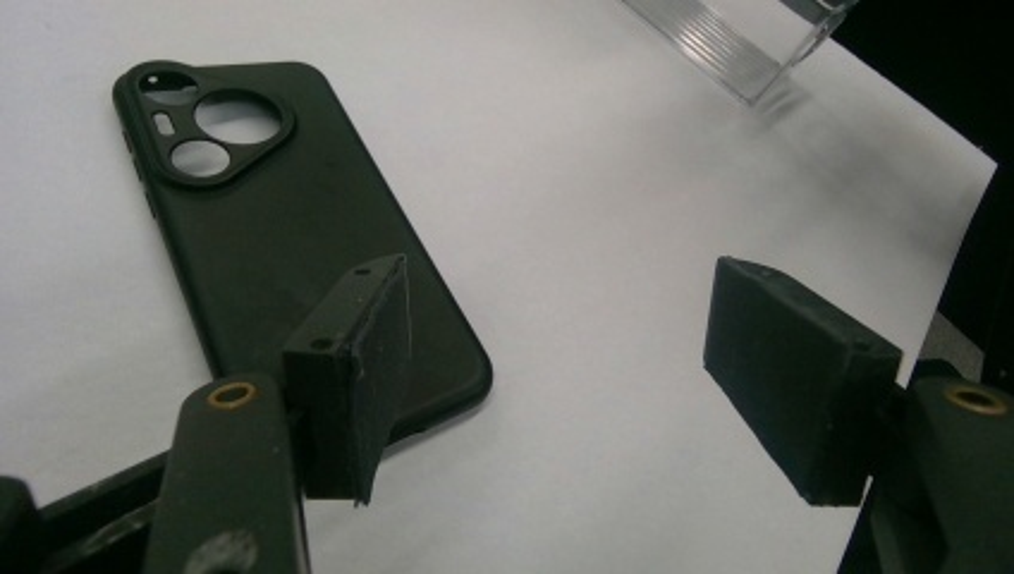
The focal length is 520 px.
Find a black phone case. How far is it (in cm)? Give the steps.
Pixel: (273, 223)
Opposite edges: (189, 303), (387, 188)
Size in the image = sqrt((387 - 189)^2 + (303 - 188)^2) = 229 px
Actual size: about 7.8 cm
Depth = focal length * actual size / size in the image = 520 * 7.8 / 229 = 17.7 cm
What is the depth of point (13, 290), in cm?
14.6
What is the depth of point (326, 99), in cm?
21.4
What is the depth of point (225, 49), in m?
0.23
